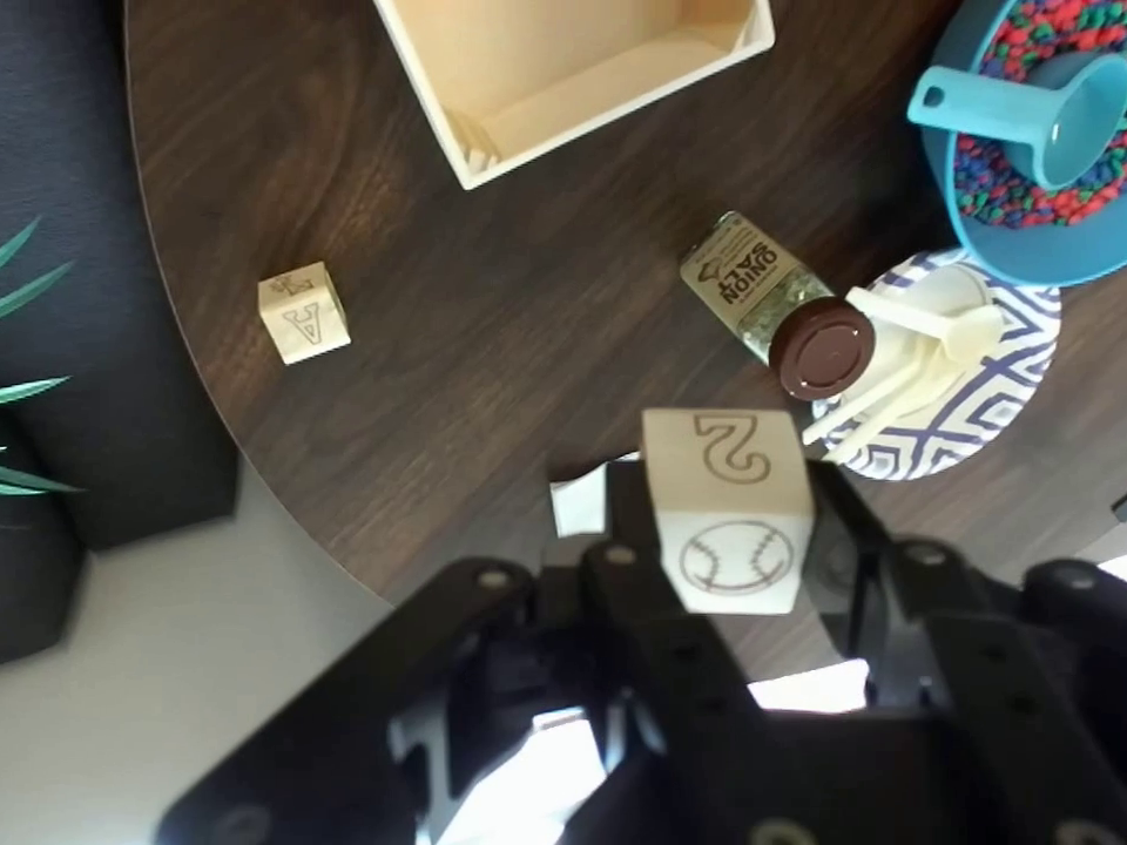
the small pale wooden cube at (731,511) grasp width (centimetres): 2.9
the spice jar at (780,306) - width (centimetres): 4.2
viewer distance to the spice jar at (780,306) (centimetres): 37.2
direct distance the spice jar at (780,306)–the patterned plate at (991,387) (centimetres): 19.9
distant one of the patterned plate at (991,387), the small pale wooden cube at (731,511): patterned plate
